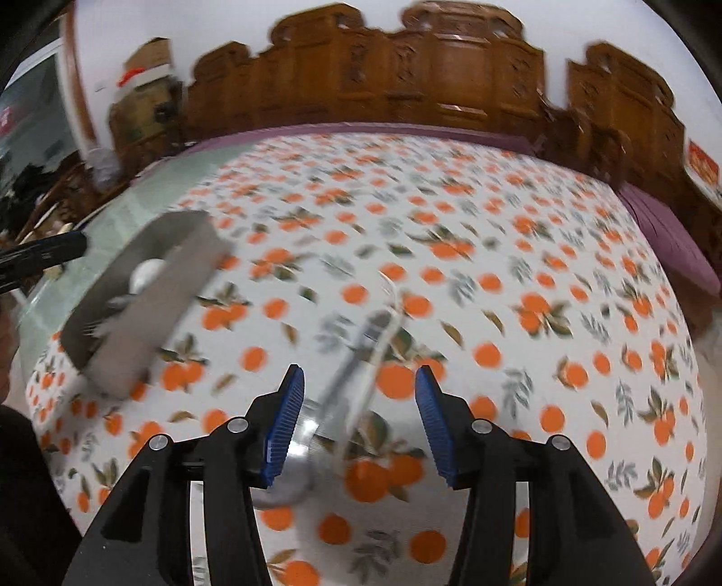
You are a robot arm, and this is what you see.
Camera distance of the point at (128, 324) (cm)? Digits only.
17
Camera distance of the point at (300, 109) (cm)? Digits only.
111
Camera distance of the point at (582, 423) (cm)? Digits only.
13
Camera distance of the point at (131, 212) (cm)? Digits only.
48
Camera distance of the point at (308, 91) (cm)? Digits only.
105
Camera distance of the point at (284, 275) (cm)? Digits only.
25
